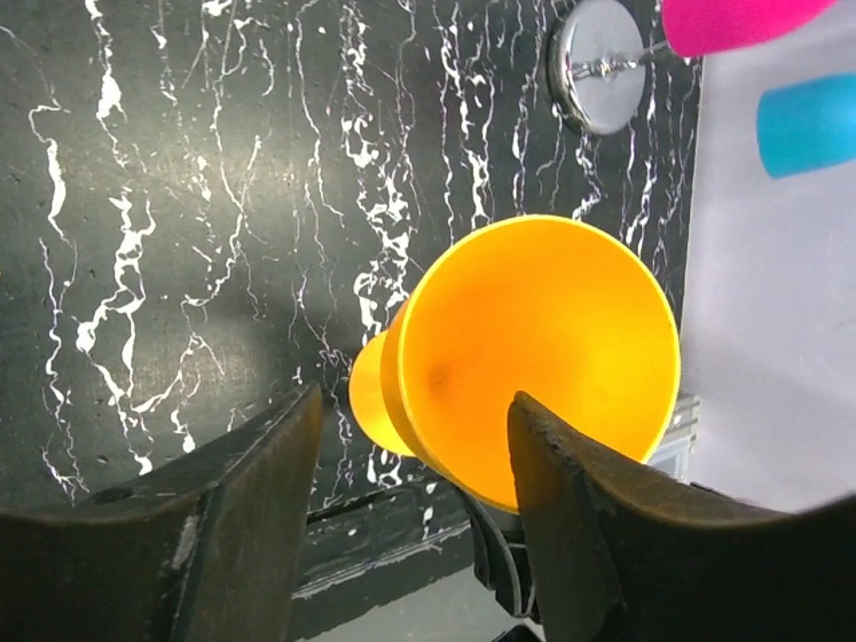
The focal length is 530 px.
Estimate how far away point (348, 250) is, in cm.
45.8
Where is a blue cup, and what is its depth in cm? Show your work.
Pixel: (807, 119)
Endpoints: (800, 83), (820, 168)
Apparent size = √((820 − 800)² + (168 − 83)²) = 87 px
True size ≈ 7.6 cm
Distance from the camera = focal length × true size / apparent size = 530 × 7.6 / 87 = 46.3 cm
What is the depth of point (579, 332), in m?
0.184
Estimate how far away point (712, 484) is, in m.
0.823
